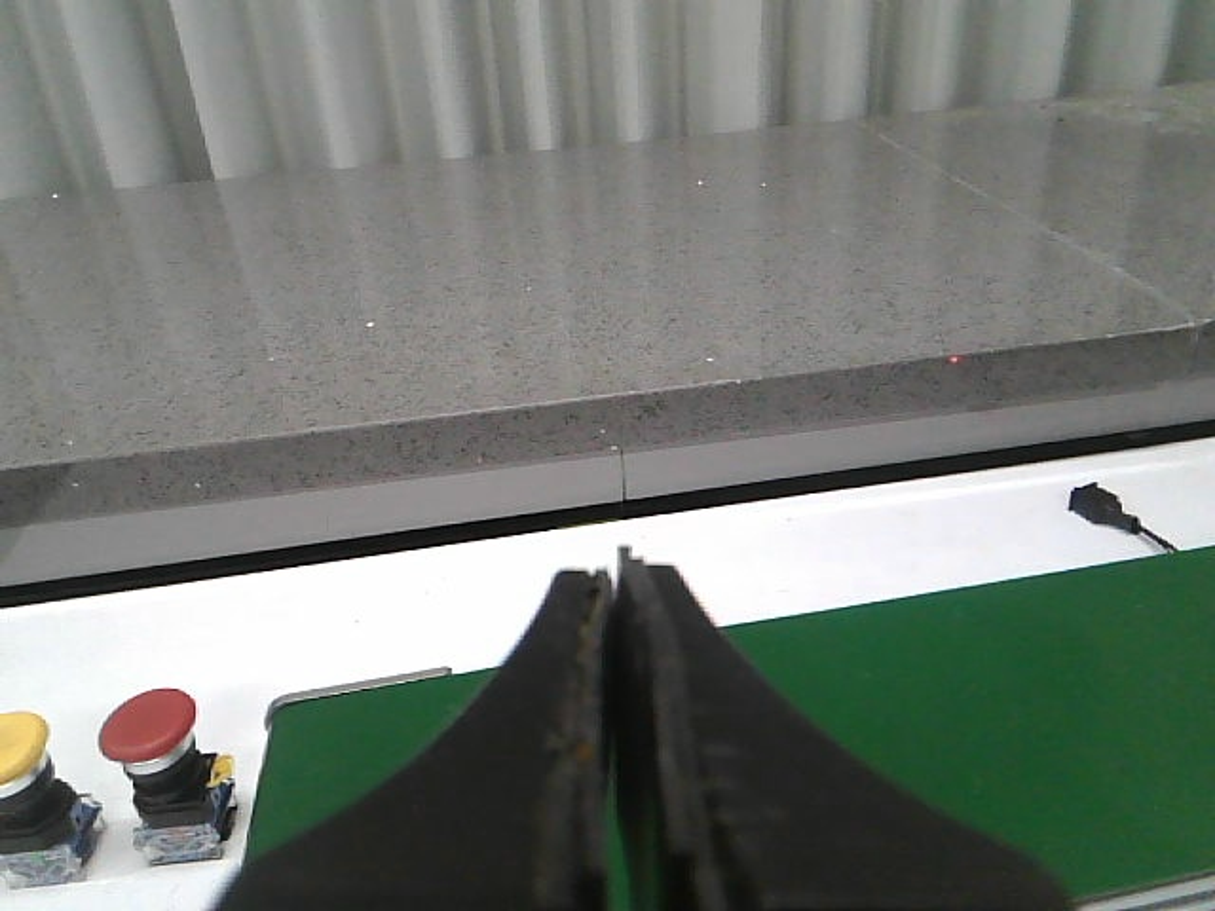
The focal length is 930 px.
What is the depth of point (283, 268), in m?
0.810
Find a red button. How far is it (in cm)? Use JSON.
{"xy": [149, 722], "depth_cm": 39.6}
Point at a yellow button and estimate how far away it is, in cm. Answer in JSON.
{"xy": [23, 729], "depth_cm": 39.7}
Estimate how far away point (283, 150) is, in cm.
109.7
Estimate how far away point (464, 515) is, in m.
0.610
